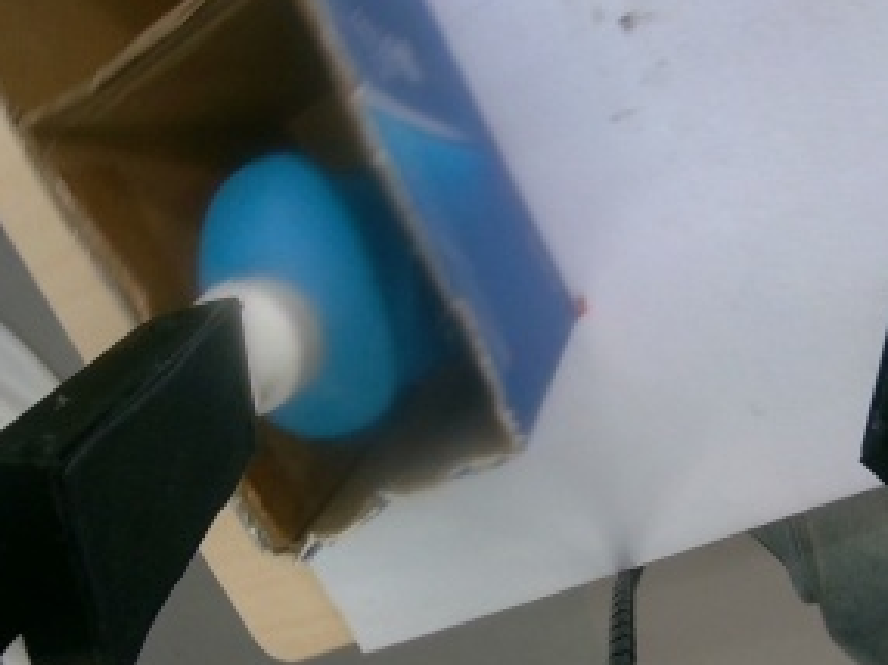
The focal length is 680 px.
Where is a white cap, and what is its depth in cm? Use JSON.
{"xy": [284, 334], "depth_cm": 16.1}
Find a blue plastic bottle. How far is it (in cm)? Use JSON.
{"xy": [305, 253], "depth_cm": 18.0}
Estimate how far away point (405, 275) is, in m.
0.202
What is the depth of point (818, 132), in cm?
30.3
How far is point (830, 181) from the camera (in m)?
0.306
